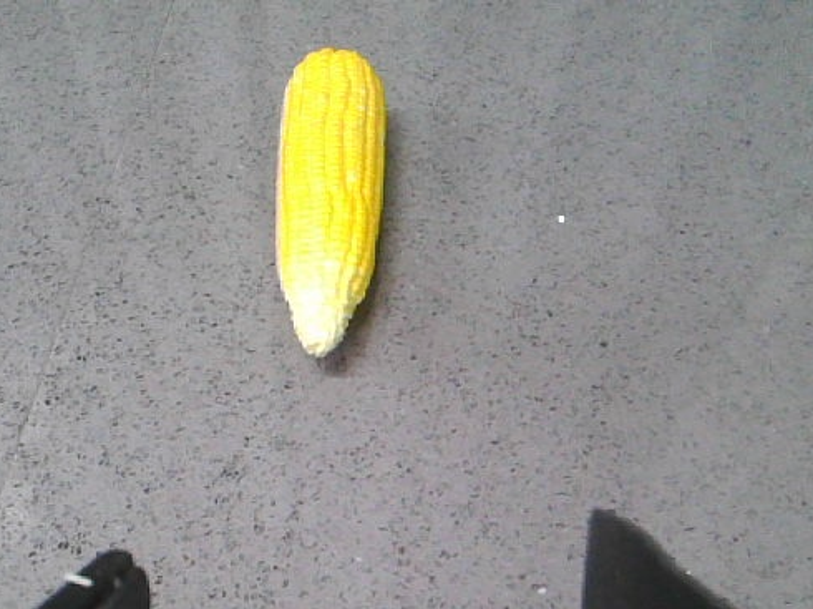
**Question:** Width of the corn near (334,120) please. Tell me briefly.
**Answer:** The true width of the corn near (334,120) is 4.5 centimetres.

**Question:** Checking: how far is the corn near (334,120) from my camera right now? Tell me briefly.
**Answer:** From the lens, the corn near (334,120) is about 37.6 centimetres away.

